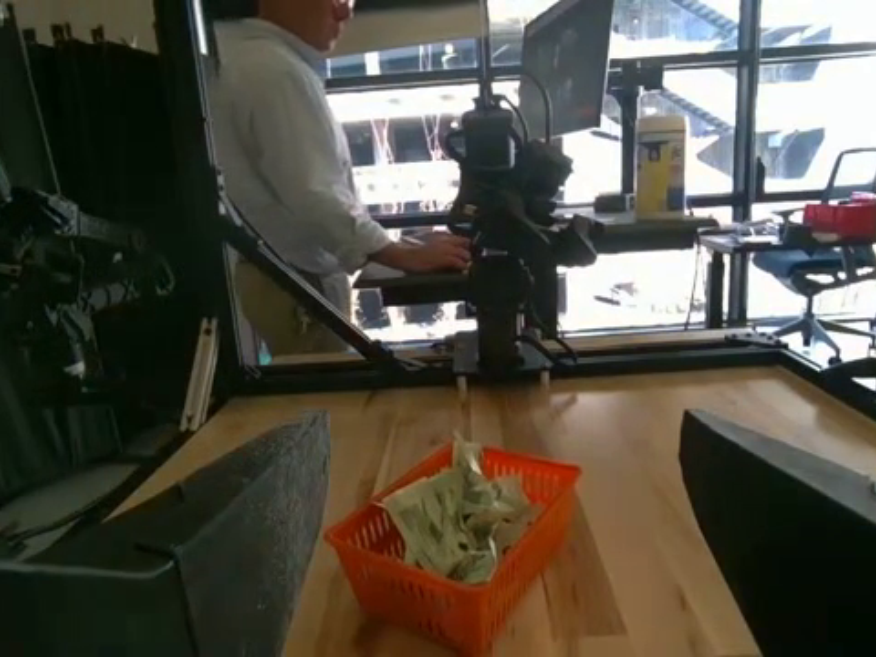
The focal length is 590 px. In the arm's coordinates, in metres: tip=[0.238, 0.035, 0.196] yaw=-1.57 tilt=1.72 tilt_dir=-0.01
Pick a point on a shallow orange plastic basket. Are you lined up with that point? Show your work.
Shallow orange plastic basket: pixel (457, 612)
Where the gripper would land if it went straight down: below the picture
Error right in the picture ≈ -0.025 m
Error up in the picture ≈ 0.183 m
Picture right, in the arm's axes = (cos(yaw), sin(yaw)) = (cos(-1.57), sin(-1.57)) = (0.001, -1.000)
Picture up, in the arm's axes = (-sin(yaw), cos(yaw)) = (1.000, 0.001)
Move = error right × picture right + error up × picture up = -0.025 × (0.001, -1.000) + 0.183 × (1.000, 0.001) = (0.183, 0.025) m
Goal = tip + move = (0.238, 0.035) + (0.183, 0.025) = (0.421, 0.060) m
Distance to move = √(0.183² + 0.025²) = 0.185 m
Lined up (within 0.02 m)? 0.185 ≥ 0.02, so no
